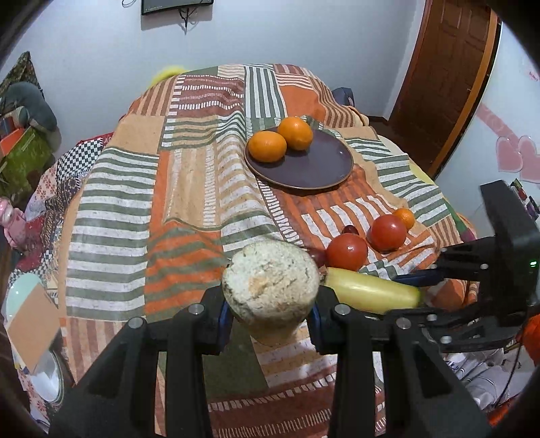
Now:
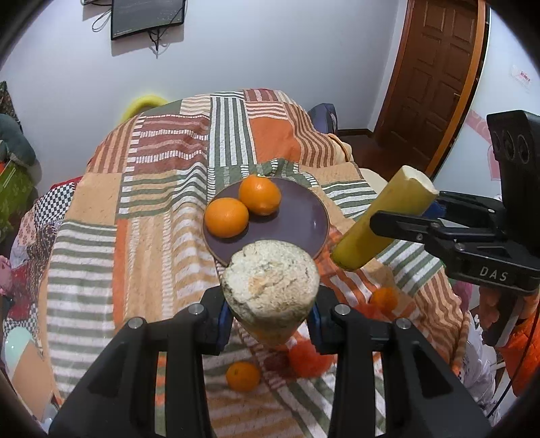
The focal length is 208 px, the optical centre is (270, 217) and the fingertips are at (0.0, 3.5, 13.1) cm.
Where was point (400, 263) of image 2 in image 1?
[414, 198]
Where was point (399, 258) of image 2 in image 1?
[414, 194]
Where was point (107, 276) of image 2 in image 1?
[148, 191]
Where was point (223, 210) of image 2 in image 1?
[265, 139]
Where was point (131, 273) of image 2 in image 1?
[173, 188]
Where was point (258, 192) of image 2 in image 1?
[295, 128]
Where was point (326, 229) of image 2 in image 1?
[351, 163]
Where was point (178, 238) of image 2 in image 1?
[224, 159]
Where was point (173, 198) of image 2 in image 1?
[216, 133]
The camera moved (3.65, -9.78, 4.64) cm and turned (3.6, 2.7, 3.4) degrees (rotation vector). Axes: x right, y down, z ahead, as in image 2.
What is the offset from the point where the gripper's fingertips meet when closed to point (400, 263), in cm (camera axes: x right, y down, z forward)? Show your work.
Same point in image 1: (414, 198)
Lens distortion: too large to triangulate
Depth ≈ 26.8 cm
Right of the camera ≈ 19.8 cm
Down from the camera ≈ 7.0 cm
Offset = (right, down, depth) − fingertips = (19.8, 7.0, 26.8) − (0.0, 3.5, 13.1) = (19.8, 3.5, 13.7) cm
Between the fingers? no
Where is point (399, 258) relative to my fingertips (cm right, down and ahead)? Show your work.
Same point in image 1: (414, 194)
Lens distortion: too large to triangulate
Depth ≈ 27.1 cm
Right of the camera ≈ 19.8 cm
Down from the camera ≈ 6.3 cm
Offset = (right, down, depth) − fingertips = (19.8, 6.3, 27.1) − (0.0, 3.5, 13.1) = (19.8, 2.8, 14.0) cm
Between the fingers? no
